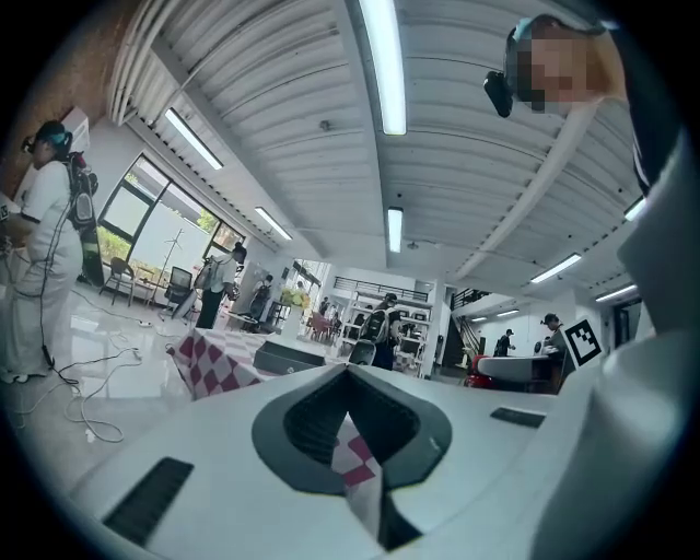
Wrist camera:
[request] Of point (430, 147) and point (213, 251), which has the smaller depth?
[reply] It looks like point (430, 147) is nearer.
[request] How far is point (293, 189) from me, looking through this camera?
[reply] 2.68 m from the camera.
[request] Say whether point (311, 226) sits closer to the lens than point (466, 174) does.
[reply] No.
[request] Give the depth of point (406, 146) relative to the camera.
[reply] 1.51 m, roughly.
